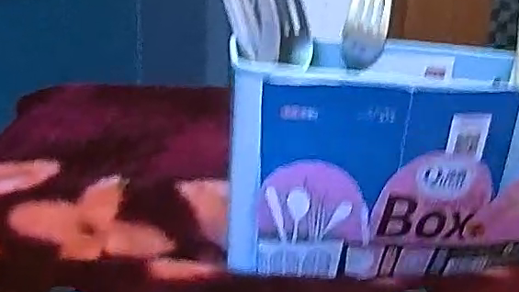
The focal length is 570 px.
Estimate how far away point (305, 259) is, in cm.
28.2
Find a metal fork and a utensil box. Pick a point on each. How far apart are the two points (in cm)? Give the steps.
Metal fork: at (361, 41), depth ≈ 29.7 cm
Utensil box: at (402, 165), depth ≈ 25.3 cm
Difference in the image plane ≈ 6.6 cm
Depth difference = 29.7 - 25.3 = 4.4 cm
Straight-line distance = √(difference in the image plane² + depth difference²) = √(6.6² + 4.4²) = 7.9 cm
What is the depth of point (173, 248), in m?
0.327
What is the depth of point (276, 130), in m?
0.251
